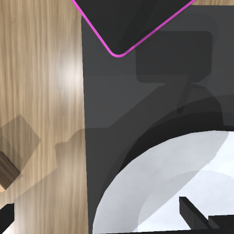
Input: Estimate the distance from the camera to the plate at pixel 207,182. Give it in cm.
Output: 21.2 centimeters
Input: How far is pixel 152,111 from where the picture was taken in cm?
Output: 19.6 centimeters
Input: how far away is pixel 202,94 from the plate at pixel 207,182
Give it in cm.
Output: 9.7 centimeters
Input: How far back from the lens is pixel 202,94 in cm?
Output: 19.3 centimeters
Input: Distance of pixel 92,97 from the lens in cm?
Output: 19.1 centimeters
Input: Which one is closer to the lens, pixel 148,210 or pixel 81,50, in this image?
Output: Pixel 81,50
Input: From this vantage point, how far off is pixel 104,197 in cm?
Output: 19.2 centimeters
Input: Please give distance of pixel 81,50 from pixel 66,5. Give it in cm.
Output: 4.1 centimeters
